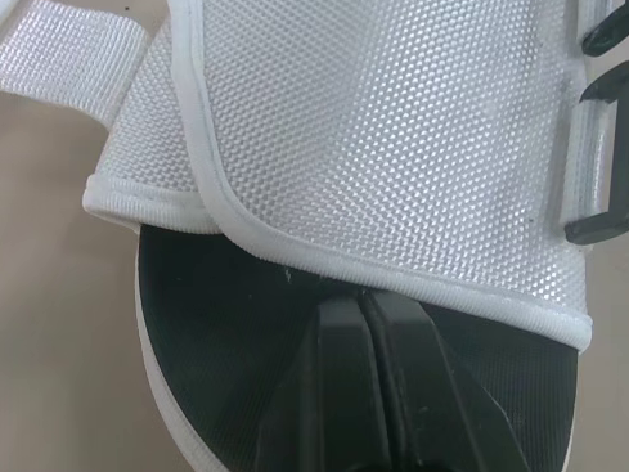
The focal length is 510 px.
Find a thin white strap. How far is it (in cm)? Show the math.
Location: (57, 53)
Endpoints: (44, 101), (75, 8)
Size in the image = √((75 − 44)² + (101 − 8)²) = 98 px
Physical size ≈ 2.4 cm
Depth = focal length × physical size / size in the image = 510 × 2.4 / 98 = 12.5 cm
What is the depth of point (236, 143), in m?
0.099
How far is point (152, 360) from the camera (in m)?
0.096
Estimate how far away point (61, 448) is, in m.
0.109
